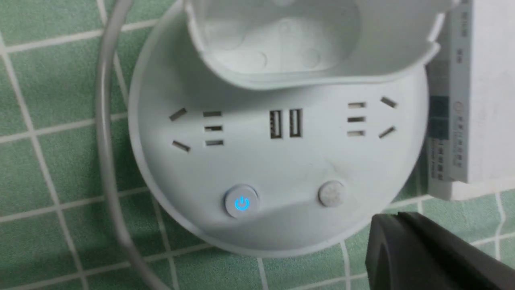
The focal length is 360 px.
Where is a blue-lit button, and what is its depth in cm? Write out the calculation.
Location: (242, 201)
Endpoints: (224, 204), (257, 197)
Apparent size = sqrt((257 - 224)**2 + (204 - 197)**2) = 34 px
Actual size ~ 1.5 cm
Distance from the camera = focal length * actual size / apparent size = 360 * 1.5 / 34 = 15.9 cm
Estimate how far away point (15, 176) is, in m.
0.182
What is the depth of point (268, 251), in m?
0.177
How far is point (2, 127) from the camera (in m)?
0.176
